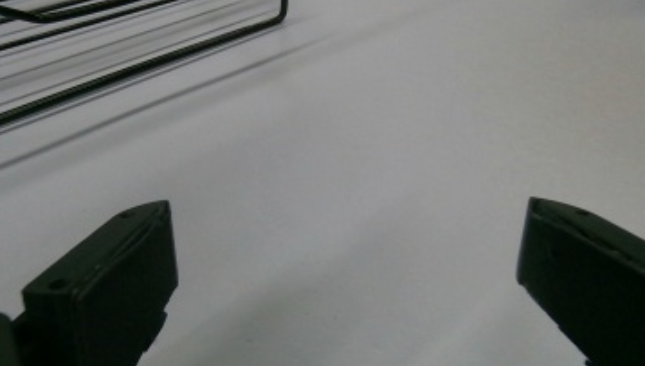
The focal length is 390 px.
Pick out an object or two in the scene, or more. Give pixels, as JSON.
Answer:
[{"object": "wire rack", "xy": [103, 31]}]

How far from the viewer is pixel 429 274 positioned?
144 millimetres

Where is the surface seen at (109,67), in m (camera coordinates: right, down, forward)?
(-0.110, -0.059, 0.196)

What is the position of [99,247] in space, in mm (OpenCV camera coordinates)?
(-39, 11, 66)

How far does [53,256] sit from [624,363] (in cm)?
16.1

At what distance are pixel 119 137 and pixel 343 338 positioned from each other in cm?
12.7

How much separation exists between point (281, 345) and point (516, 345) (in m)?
0.08

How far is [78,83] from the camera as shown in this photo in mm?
186

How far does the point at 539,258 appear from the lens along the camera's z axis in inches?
3.34

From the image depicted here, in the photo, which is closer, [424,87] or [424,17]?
[424,87]

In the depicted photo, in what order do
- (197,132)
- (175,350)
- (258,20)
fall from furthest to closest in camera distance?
1. (258,20)
2. (197,132)
3. (175,350)

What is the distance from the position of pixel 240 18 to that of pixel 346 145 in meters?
0.11

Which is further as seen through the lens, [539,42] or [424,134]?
[539,42]

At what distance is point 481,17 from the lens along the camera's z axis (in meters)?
0.26

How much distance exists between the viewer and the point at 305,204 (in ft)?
0.52

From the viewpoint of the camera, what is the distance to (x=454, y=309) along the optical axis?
0.450ft

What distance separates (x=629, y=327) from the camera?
6.8cm

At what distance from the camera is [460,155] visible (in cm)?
18.2
